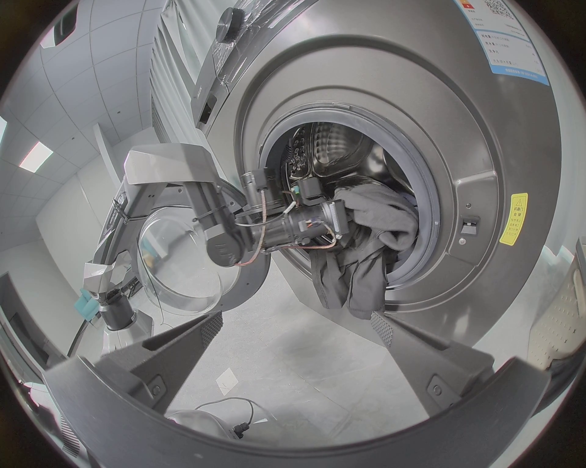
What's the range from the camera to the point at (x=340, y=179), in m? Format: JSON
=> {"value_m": 0.513}
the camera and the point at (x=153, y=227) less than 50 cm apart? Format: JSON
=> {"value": true}
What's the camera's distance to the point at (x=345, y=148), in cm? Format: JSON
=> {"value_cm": 43.2}
